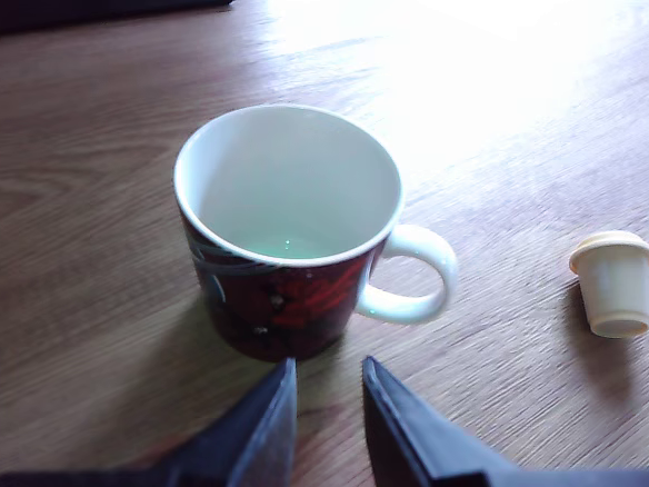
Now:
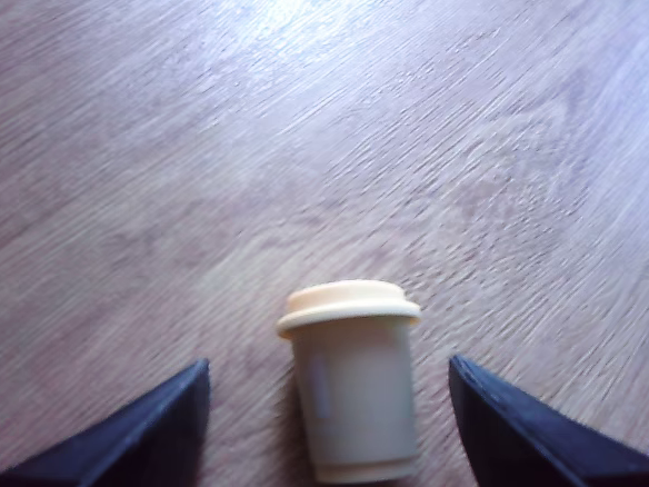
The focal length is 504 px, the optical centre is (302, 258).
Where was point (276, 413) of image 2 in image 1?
[561, 302]
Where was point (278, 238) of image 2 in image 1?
[554, 226]
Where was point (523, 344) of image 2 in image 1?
out of view
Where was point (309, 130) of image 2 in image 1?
[567, 177]
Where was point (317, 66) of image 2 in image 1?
[569, 145]
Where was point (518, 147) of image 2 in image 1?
out of view
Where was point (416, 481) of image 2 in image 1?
[640, 349]
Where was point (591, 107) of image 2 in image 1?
out of view
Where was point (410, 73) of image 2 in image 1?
[628, 158]
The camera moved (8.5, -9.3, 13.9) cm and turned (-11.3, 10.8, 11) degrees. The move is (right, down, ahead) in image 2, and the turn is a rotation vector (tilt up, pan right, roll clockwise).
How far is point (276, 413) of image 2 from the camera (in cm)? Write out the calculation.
Match in image 1: (561, 302)
Lens distortion: small
With the camera's turn undone = (561, 302) rotated by (11.3, -10.8, -11) degrees = (447, 165)
Disparity in y = 165 - 413 = -248 px
Pixels from centre = 165 - 258 = -93 px
Depth = (focal length * move down - pixels from centre * move ahead) / disparity = (504 * (-9.3) - (-93) * 13.9) / (-248) = (-4687.2 - (-1292.7)) / (-248) = -3394.5 / (-248) = 13.7 cm
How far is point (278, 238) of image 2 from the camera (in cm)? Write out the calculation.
Match in image 1: (554, 226)
Lens distortion: small
With the camera's turn undone = (554, 226) rotated by (11.3, -10.8, -11) degrees = (433, 92)
Disparity in x = 433 - 278 = 155 px
Pixels from centre = 433 - 302 = 131 px
Depth = (focal length * move right - pixels from centre * move ahead) / disparity = (504 * 8.5 - 131 * 13.9) / 155 = (4284 - 1820.9) / 155 = 2463.1 / 155 = 15.9 cm
